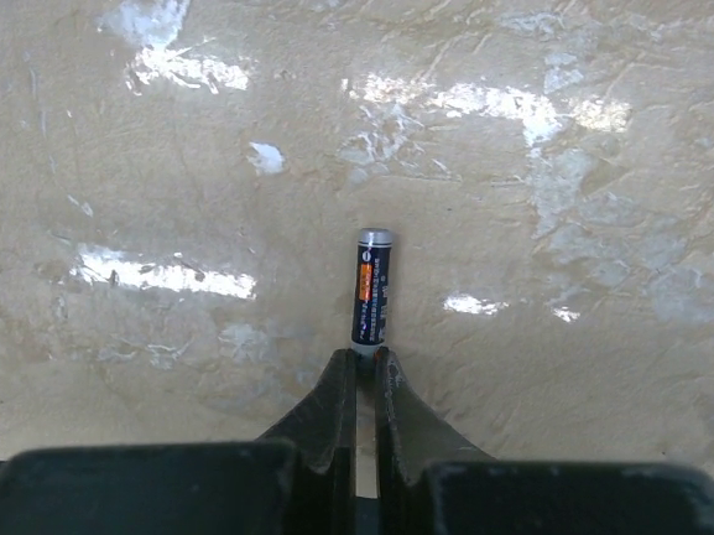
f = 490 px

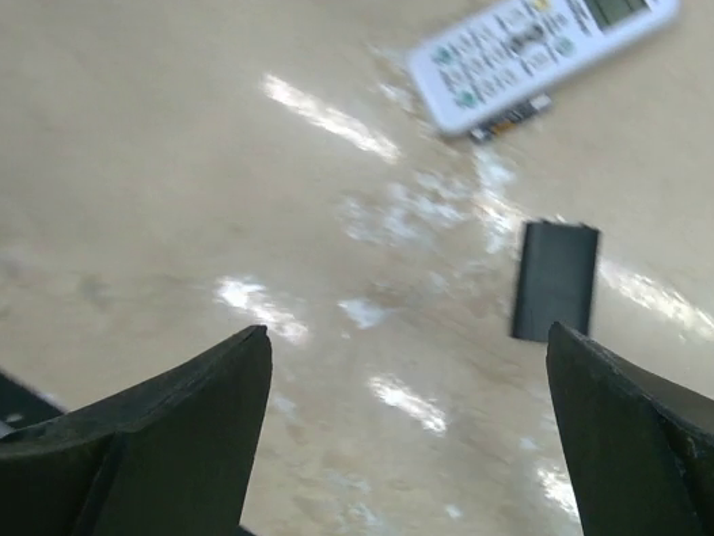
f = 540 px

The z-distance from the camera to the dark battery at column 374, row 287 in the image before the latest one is 141mm.
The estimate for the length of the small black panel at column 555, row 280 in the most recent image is 56mm.
